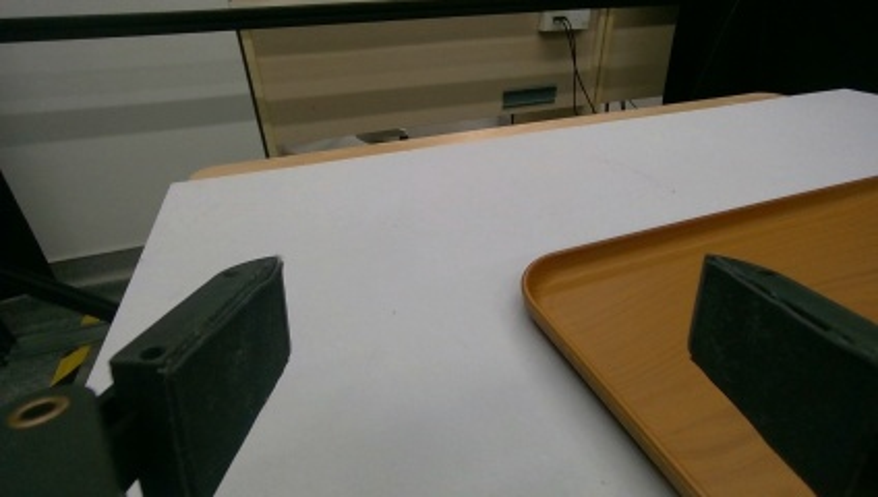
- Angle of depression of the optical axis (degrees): 31 degrees
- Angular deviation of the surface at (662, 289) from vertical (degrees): 90 degrees
